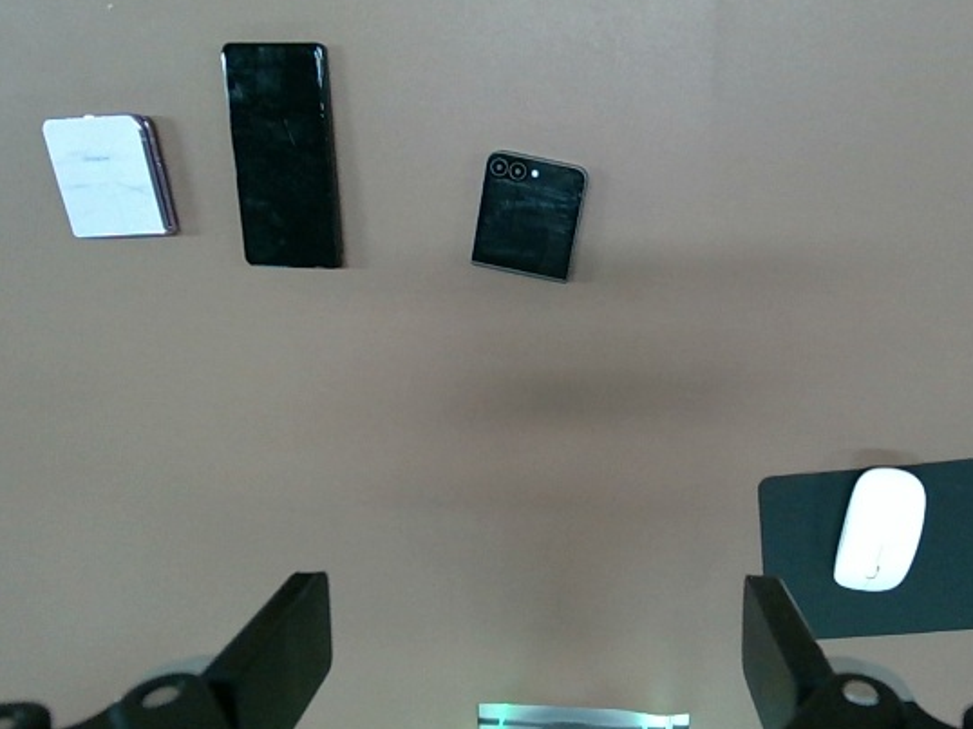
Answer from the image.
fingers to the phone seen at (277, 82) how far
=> 0.45 metres.
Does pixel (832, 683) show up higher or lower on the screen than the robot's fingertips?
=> Lower.
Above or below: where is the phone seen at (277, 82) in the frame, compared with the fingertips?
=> Above.
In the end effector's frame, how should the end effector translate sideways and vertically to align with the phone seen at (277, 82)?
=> 0.20 metres left; 0.20 metres up.
